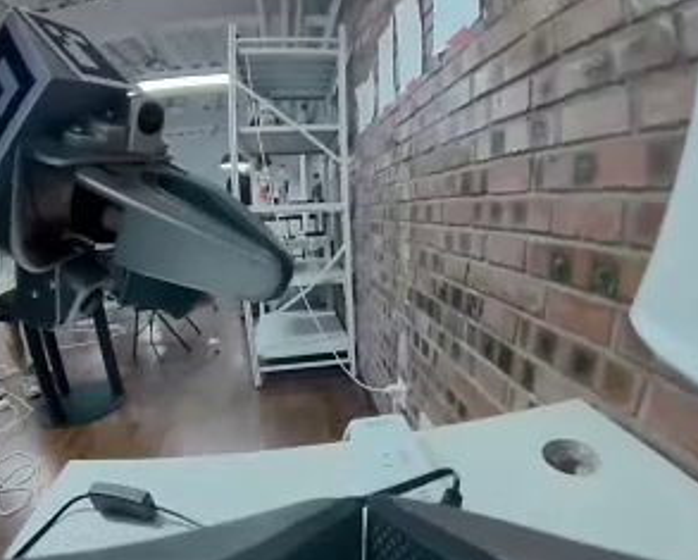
Quick one: depth of the spot at pixel (167, 306)?
Options: 0.094 m | 0.189 m
Answer:
0.189 m
whats closer to the camera the spot at pixel (408, 353) or the spot at pixel (198, 260)
Options: the spot at pixel (198, 260) | the spot at pixel (408, 353)
Answer:
the spot at pixel (198, 260)
Can you tell me whether the spot at pixel (427, 148) or the spot at pixel (322, 482) is closer to the camera?
Options: the spot at pixel (322, 482) | the spot at pixel (427, 148)
Answer:
the spot at pixel (322, 482)
Quick sanity check: the spot at pixel (368, 284) more than 0.8 m out from the camera?
Options: No | Yes
Answer:
Yes
